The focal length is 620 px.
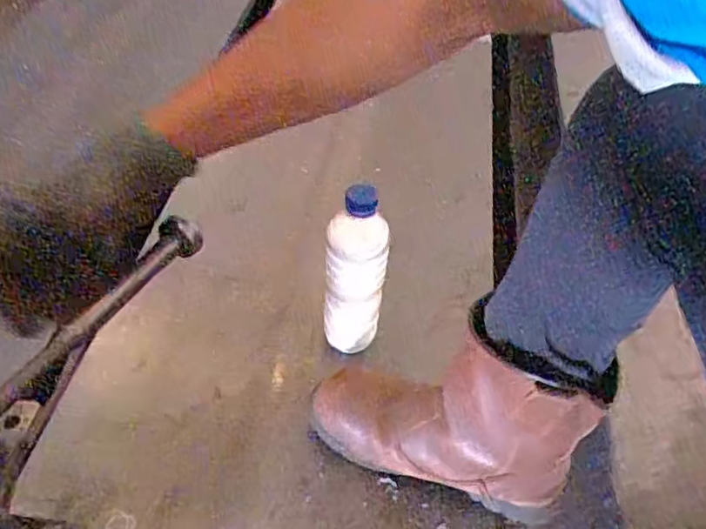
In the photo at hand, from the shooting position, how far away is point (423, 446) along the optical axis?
1.878 ft

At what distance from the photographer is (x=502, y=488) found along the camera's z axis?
1.887 ft

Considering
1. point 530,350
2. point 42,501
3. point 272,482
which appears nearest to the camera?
point 530,350

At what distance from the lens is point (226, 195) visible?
594 millimetres

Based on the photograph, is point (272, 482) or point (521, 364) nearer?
point (521, 364)

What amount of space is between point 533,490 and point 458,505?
0.08 metres

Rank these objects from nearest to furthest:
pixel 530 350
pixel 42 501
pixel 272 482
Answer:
pixel 530 350 < pixel 42 501 < pixel 272 482

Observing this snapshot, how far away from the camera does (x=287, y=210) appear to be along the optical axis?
0.63m

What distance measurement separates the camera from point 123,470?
594 mm

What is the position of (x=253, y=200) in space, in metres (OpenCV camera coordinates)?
(-0.097, -0.063, 0.604)

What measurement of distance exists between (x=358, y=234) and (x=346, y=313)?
10.5 centimetres

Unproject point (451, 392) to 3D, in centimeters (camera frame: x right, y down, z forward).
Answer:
(8.6, 11.2, 54.0)

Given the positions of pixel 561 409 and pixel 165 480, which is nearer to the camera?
pixel 561 409

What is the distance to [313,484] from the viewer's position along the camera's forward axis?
625 mm

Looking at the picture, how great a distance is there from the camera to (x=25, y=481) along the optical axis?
0.56 m

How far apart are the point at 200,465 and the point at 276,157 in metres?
0.31

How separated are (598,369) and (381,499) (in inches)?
10.80

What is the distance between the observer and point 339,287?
64.4 centimetres

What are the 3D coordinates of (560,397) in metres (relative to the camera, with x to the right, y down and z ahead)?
(0.152, 0.097, 0.452)

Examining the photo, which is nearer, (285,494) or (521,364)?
(521,364)

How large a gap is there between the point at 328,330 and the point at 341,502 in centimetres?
18.0

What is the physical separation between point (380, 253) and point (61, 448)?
35.7 cm

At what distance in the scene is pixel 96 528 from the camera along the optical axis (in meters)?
0.56
